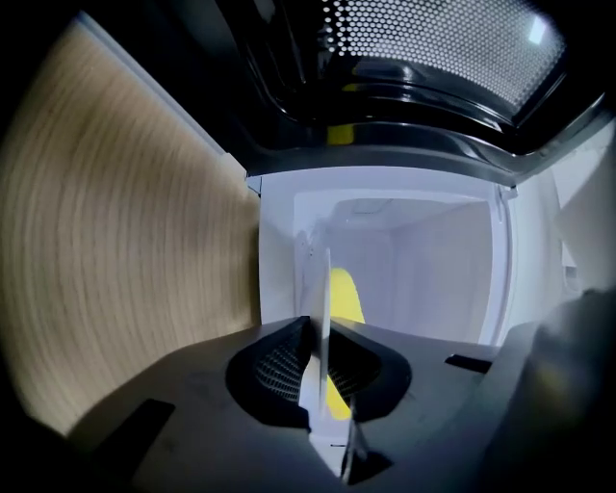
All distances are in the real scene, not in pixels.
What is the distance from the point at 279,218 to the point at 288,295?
2.28 inches

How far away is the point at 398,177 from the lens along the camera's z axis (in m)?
0.087

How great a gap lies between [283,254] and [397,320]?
33.7 cm

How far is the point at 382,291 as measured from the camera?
1.045 feet

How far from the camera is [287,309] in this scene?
0.347 ft

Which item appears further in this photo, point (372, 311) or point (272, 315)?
point (372, 311)

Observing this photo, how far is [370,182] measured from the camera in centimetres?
9.2

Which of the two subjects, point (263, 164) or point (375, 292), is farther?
point (375, 292)

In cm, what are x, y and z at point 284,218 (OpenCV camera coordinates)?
(-1.9, -2.0, 10.4)

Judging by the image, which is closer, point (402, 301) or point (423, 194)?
point (423, 194)

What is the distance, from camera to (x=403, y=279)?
279mm

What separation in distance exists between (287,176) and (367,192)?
5.9cm

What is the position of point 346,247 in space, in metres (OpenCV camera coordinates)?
(0.081, 0.006, 0.323)

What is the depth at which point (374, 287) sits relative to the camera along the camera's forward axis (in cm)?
32.0

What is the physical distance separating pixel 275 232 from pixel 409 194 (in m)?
0.105

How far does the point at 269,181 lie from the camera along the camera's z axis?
10.3cm

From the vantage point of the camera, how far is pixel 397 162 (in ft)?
0.245
